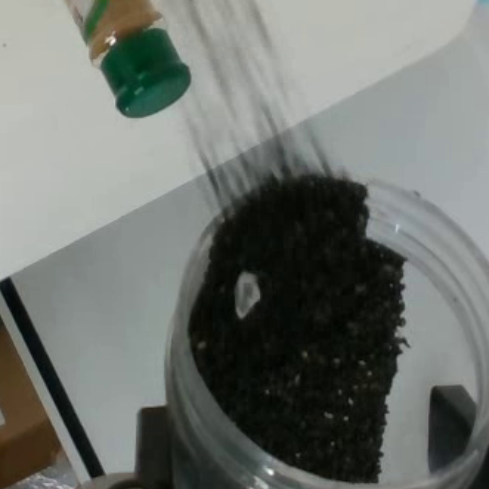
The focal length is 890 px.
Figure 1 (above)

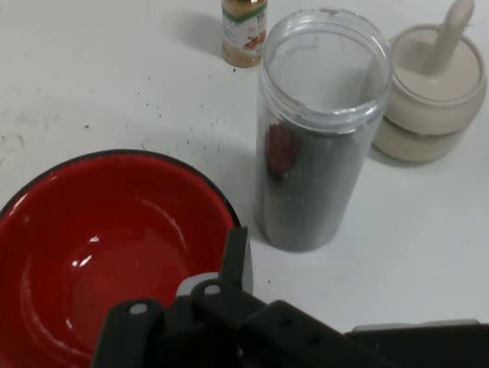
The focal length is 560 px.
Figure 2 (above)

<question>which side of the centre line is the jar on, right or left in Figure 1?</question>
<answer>Left.</answer>
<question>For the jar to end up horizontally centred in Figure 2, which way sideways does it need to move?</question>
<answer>Left.</answer>
